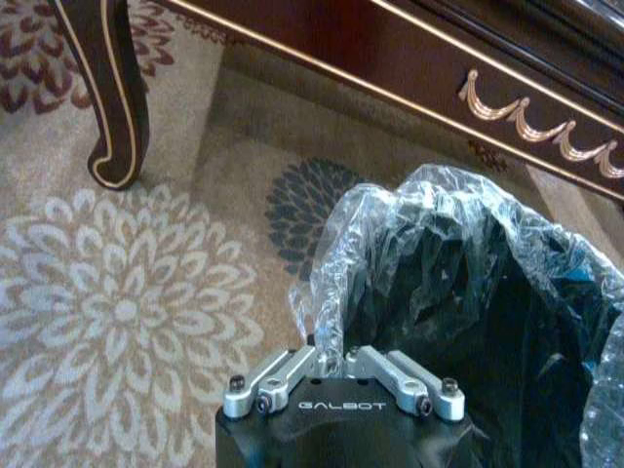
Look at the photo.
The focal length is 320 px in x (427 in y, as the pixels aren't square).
depth from camera for the spot at [454, 148]
Report lengths in centimetres.
120.2 cm
Please tell me the depth of the spot at [308, 26] as seen from the camera. Report lengths in centimetres.
44.9 cm
In this picture, how far from the camera is the spot at [342, 232] (centimetres)?
19.4 cm
The spot at [323, 94] farther than the spot at [560, 414] by (centimetres)?
81.7 cm
How far off is the spot at [189, 446] from whoever took this picture (centimetres)?
46.0 cm
Quick one: depth of the spot at [402, 137] (centimetres)?
109.7 cm
